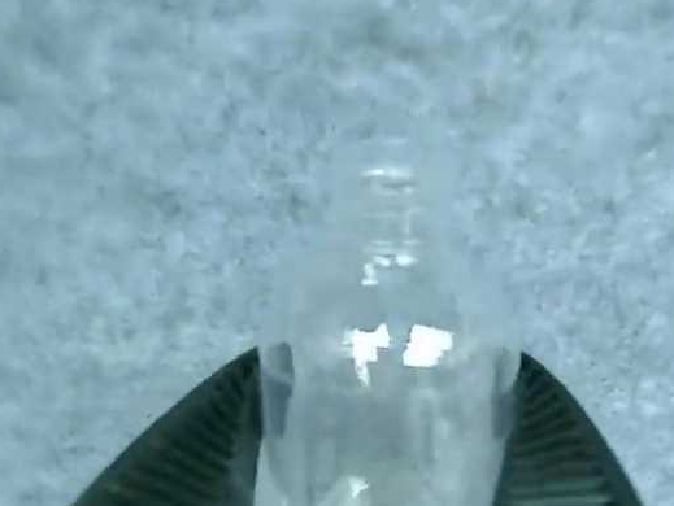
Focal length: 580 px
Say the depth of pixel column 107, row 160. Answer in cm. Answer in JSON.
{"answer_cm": 13.4}
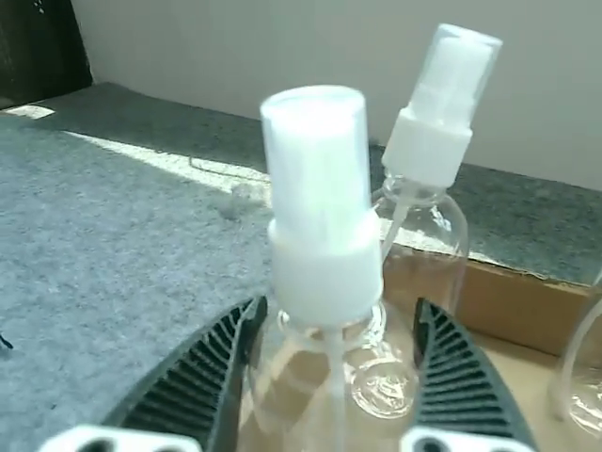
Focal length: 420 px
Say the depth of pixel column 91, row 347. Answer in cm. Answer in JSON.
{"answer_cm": 21.5}
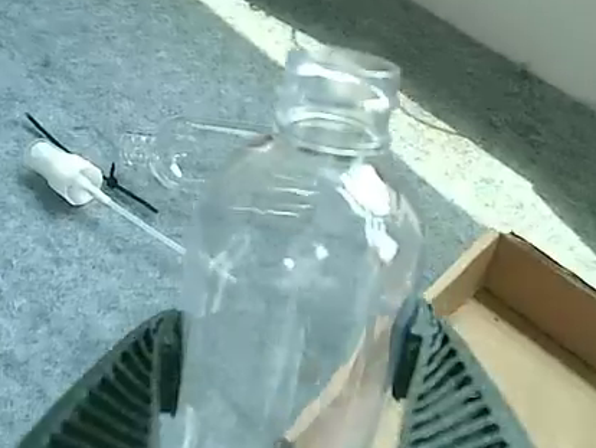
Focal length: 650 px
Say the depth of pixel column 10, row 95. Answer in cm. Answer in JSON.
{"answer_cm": 39.4}
